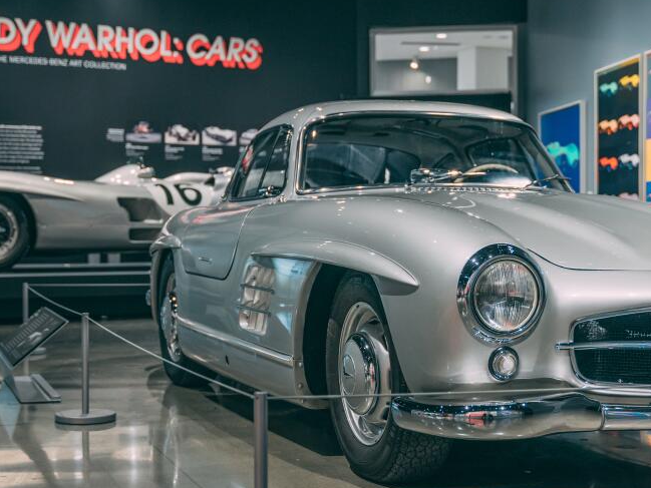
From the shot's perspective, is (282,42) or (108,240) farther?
(282,42)

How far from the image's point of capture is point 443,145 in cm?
457

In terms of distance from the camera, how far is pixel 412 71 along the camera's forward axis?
49.5 feet

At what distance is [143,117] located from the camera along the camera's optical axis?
1462cm

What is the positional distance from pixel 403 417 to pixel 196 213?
254cm

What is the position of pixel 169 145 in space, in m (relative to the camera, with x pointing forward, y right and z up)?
(14.72, -2.03, 1.28)

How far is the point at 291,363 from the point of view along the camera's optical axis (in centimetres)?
383

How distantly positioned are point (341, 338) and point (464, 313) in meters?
0.71

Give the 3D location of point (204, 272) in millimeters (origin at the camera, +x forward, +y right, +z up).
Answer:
(4953, -531, -124)

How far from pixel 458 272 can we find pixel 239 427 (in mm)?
1881

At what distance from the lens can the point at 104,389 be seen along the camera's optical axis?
18.8ft

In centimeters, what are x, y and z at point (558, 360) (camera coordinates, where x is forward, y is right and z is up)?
(306, 64, -32)

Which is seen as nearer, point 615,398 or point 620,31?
point 615,398

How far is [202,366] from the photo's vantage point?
5.79 metres

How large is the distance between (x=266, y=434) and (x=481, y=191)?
2.05 m

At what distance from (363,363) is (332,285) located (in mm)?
410

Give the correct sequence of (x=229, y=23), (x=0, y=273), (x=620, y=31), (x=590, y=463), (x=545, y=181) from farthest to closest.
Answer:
1. (x=229, y=23)
2. (x=620, y=31)
3. (x=0, y=273)
4. (x=545, y=181)
5. (x=590, y=463)

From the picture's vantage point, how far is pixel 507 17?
14799mm

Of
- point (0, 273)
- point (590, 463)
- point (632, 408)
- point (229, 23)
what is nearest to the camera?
point (632, 408)

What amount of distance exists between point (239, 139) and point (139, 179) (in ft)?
16.0

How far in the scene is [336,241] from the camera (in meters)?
3.57

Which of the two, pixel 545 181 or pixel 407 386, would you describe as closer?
pixel 407 386

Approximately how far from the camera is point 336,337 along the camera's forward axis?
145 inches
